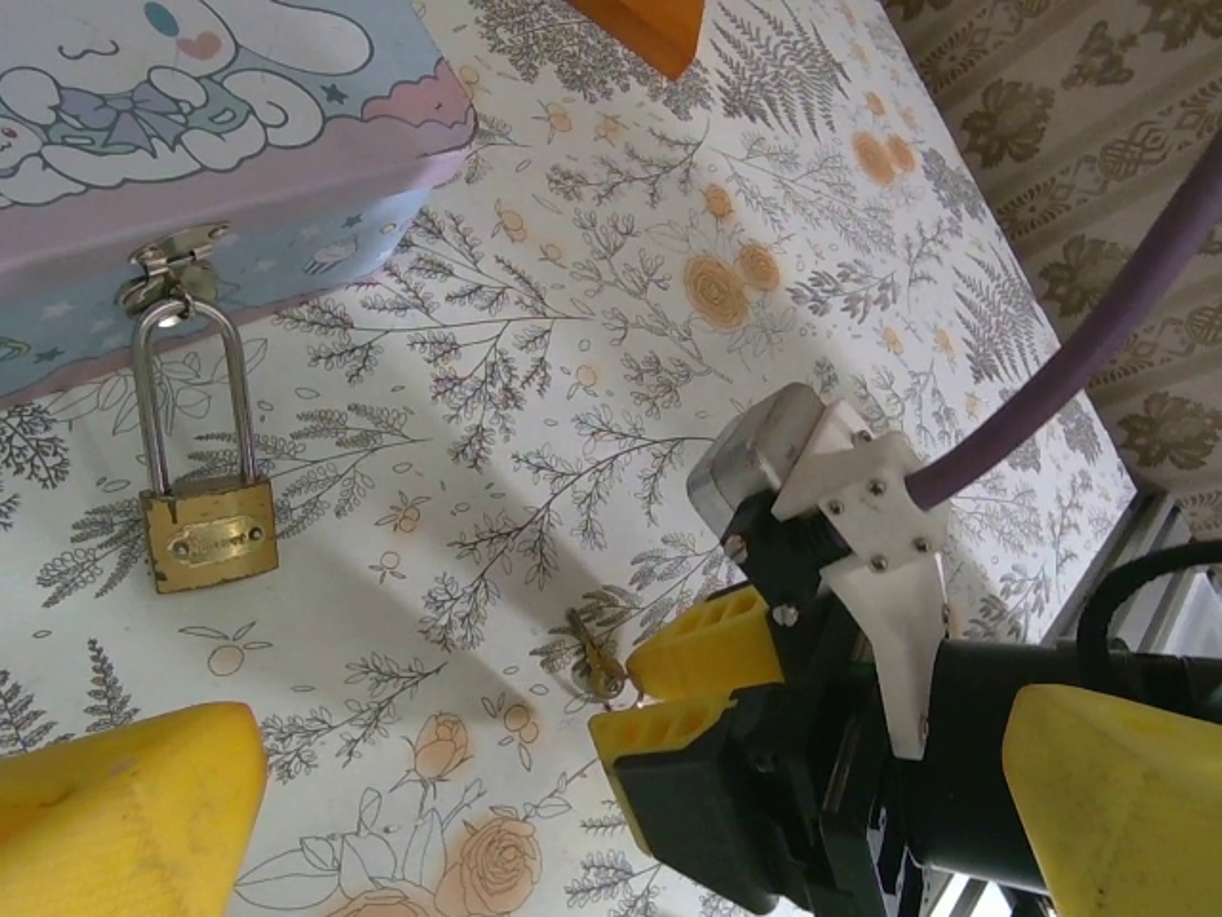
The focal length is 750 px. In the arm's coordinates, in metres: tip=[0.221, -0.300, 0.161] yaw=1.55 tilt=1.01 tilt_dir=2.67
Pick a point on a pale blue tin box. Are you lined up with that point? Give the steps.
Pale blue tin box: pixel (231, 172)
Where the gripper would land, going straight down: (329, 763)
Offset right in the picture: about -0.058 m
Offset up in the picture: about 0.116 m
Picture right, in the arm's axes = (cos(yaw), sin(yaw)) = (cos(1.55), sin(1.55)) = (0.021, 1.000)
Picture up, in the arm's axes = (-sin(yaw), cos(yaw)) = (-1.000, 0.021)
Move = offset right * picture right + offset up * picture up = -0.058 * (0.021, 1.000) + 0.116 * (-1.000, 0.021) = (-0.117, -0.056) m
New position = tip + move = (0.221, -0.300) + (-0.117, -0.056) = (0.104, -0.356) m
Length of the move = sqrt((-0.117)^2 + (-0.056)^2) = 0.130 m
Lined up (within 0.02 m)? 0.130 >= 0.02, so no
